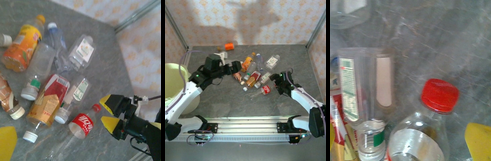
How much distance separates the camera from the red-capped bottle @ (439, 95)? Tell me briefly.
I'd say 0.102 m.
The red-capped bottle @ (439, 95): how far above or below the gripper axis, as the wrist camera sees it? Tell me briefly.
Around 0.017 m up, I think.
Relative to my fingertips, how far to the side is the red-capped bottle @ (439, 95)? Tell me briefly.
Close to 0.031 m to the right.
